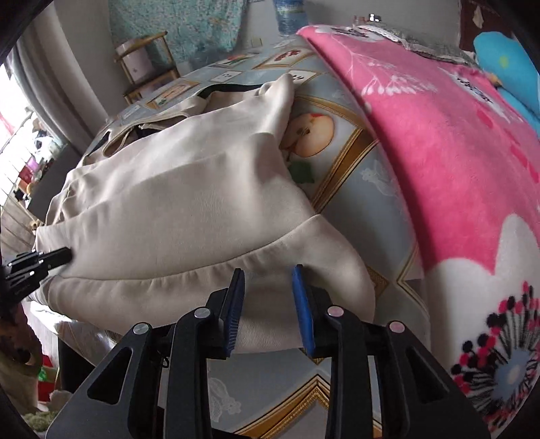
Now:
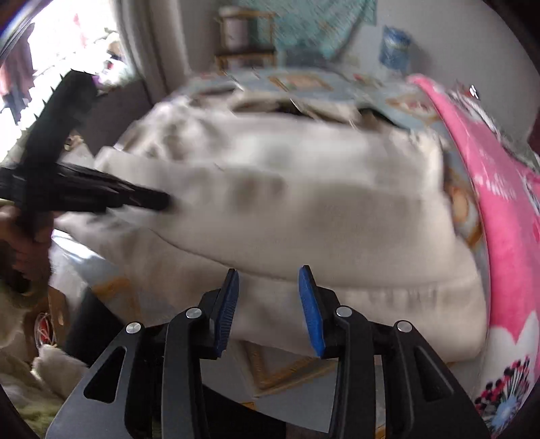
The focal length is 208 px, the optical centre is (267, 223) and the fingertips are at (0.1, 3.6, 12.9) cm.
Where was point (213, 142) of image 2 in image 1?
[92, 191]
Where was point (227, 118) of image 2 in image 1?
[102, 164]
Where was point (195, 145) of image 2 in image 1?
[83, 199]
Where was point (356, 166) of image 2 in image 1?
[178, 153]
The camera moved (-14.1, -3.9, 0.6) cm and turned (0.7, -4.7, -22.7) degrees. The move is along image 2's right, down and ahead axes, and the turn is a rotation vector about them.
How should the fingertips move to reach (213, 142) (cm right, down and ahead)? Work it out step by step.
Match in image 1: (92, 191)
Lens distortion: too large to triangulate
Estimated depth ≈ 24.8 cm
Right of the camera ≈ -7.0 cm
Down from the camera ≈ -10.4 cm
From the fingertips = (right, down, depth) - fingertips = (-7.0, -10.4, 24.8) - (0.1, 3.6, 12.9) = (-7.1, -14.0, 11.9) cm
Is that point where the fingertips would close? no
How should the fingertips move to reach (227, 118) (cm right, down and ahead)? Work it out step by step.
Match in image 1: (102, 164)
Lens distortion: too large to triangulate
Estimated depth ≈ 27.7 cm
Right of the camera ≈ -5.9 cm
Down from the camera ≈ -15.6 cm
From the fingertips = (right, down, depth) - fingertips = (-5.9, -15.6, 27.7) - (0.1, 3.6, 12.9) = (-6.0, -19.2, 14.8) cm
Is that point where the fingertips would close? no
